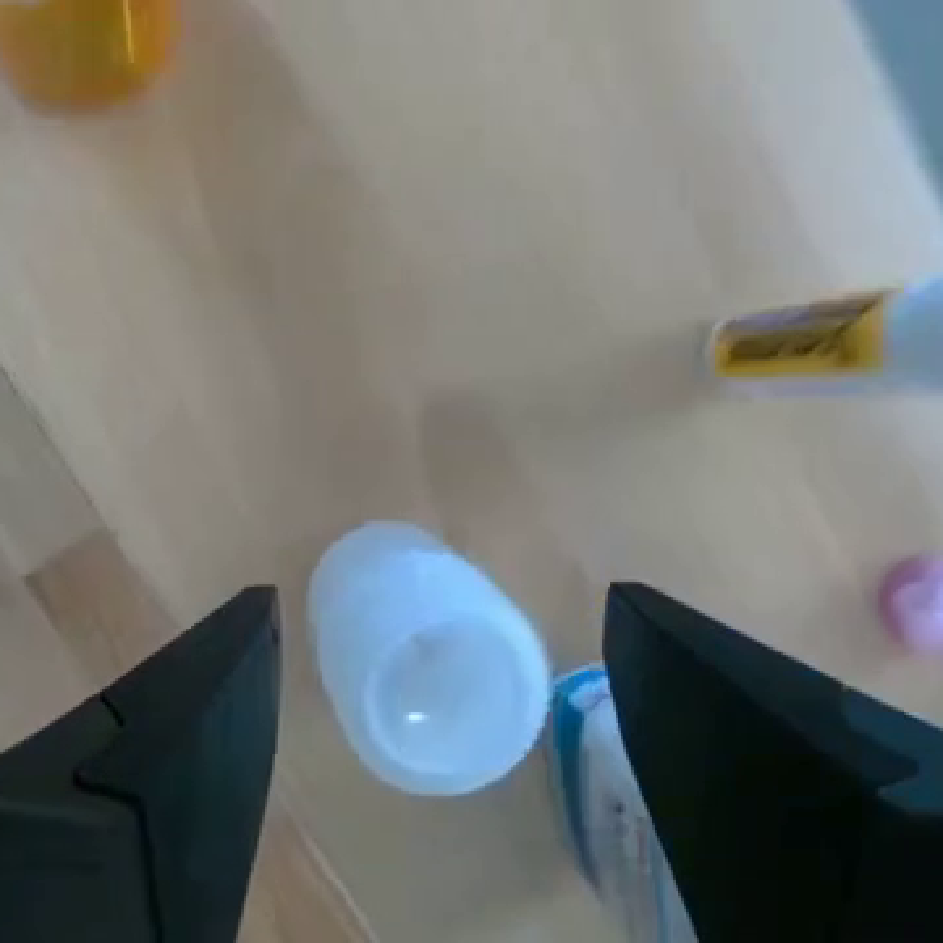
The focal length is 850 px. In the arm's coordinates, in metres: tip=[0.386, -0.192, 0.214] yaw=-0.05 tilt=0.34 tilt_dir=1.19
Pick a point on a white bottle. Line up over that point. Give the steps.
White bottle: at (423, 653)
Where the gripper would land: (444, 603)
Gap right in the picture: about -0.003 m
Gap up in the picture: about -0.007 m
Picture right, in the arm's axes = (cos(yaw), sin(yaw)) = (cos(-0.05), sin(-0.05)) = (0.999, -0.050)
Picture up, in the arm's axes = (-sin(yaw), cos(yaw)) = (0.050, 0.999)
Move = gap right * picture right + gap up * picture up = -0.003 * (0.999, -0.050) + (-0.007) * (0.050, 0.999) = (-0.003, -0.007) m
Goal = tip + move = (0.386, -0.192) + (-0.003, -0.007) = (0.383, -0.199) m
Distance to move = sqrt((-0.003)^2 + (-0.007)^2) = 0.008 m
Lined up before moving (within 0.02 m)? 0.008 < 0.02, so yes
